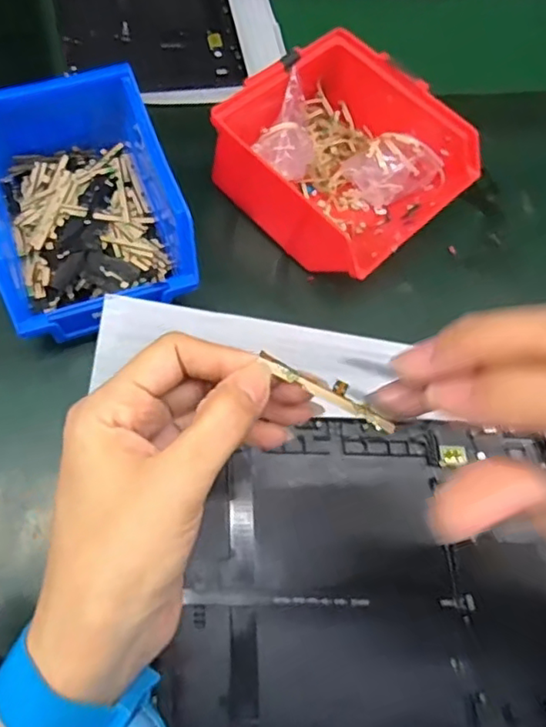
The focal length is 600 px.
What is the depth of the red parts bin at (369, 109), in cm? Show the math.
Edges: (256, 74), (417, 233)
Real size ≈ 14.6 cm
Apparent size = sqrt((417 - 256)^2 + (233 - 74)^2) = 226 px
Distance from the camera = focal length * real size / apparent size = 600 * 14.6 / 226 = 38.8 cm
